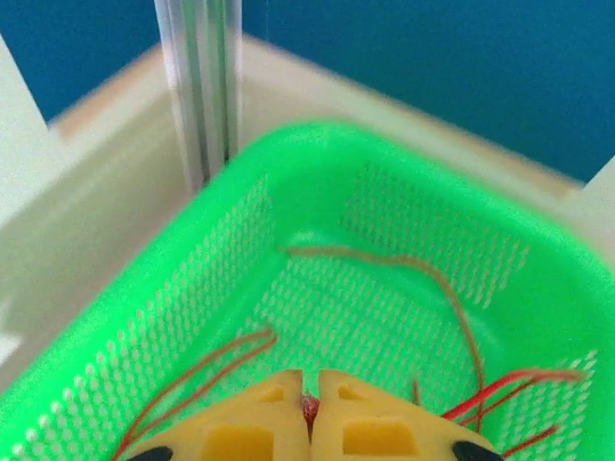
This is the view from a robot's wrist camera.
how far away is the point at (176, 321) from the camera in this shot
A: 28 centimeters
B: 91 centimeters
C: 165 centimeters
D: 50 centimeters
A
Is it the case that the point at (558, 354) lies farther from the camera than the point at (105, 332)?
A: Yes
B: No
A
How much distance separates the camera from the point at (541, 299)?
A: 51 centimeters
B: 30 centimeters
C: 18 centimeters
B
